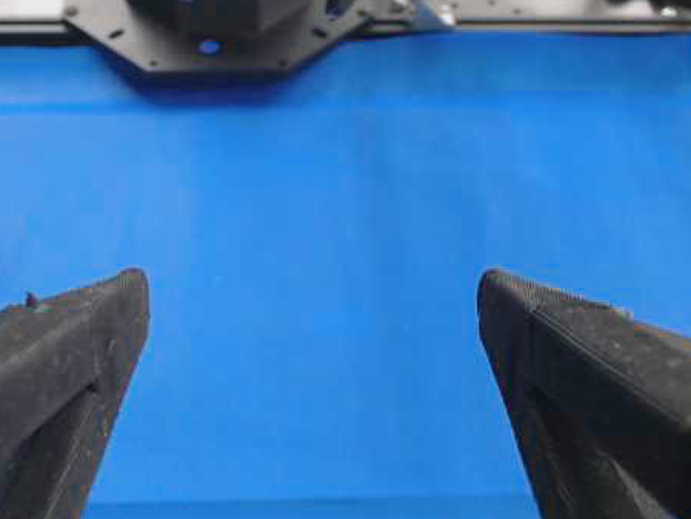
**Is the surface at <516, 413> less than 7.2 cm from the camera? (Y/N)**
N

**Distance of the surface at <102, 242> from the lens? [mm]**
509 mm

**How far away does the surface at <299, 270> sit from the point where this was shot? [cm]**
50.6 cm

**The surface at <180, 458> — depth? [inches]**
16.9 in

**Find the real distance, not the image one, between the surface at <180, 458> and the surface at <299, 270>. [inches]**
4.8 in

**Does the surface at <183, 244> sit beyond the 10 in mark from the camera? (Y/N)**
Y

